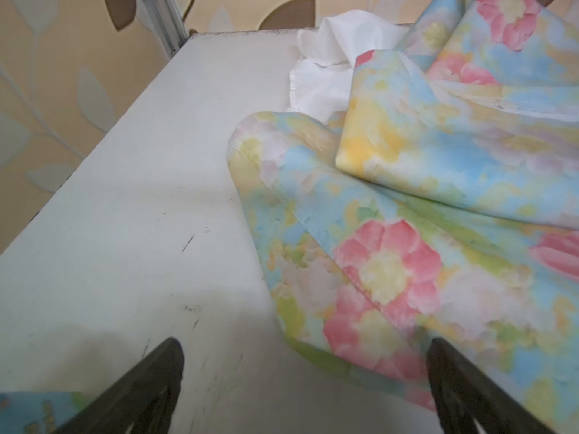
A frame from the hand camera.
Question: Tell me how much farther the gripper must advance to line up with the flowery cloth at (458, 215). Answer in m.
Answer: 0.051 m

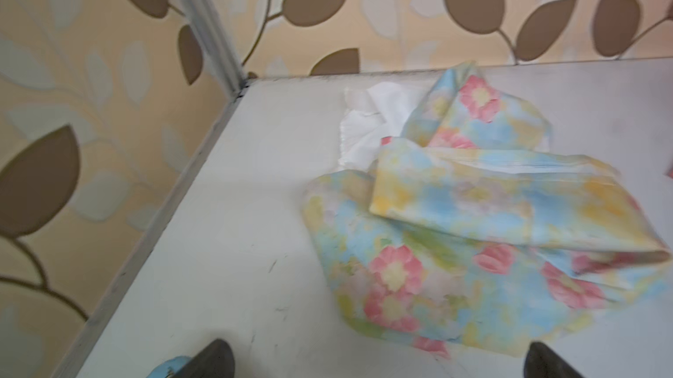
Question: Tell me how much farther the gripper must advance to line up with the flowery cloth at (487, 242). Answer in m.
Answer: 0.145 m

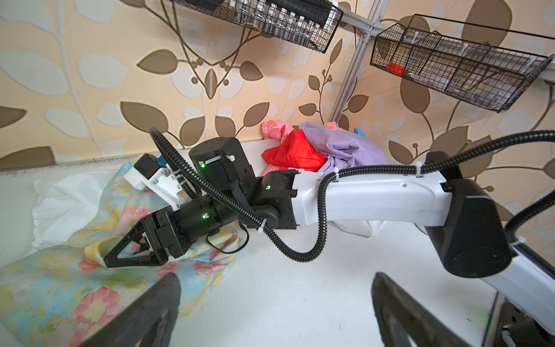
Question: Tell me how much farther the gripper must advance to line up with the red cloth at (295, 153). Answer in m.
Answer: 0.423 m

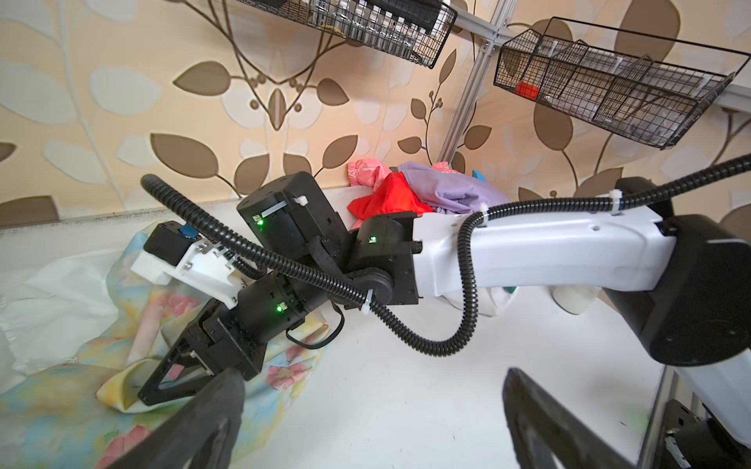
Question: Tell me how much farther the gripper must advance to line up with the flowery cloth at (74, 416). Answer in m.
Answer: 0.088 m

